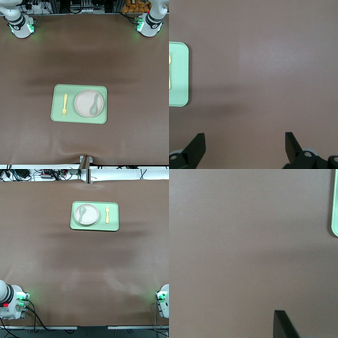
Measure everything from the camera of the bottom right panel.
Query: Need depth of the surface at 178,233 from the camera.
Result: about 59.2 cm
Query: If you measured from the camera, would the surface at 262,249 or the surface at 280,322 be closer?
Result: the surface at 280,322
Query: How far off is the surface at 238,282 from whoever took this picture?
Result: about 64.4 cm
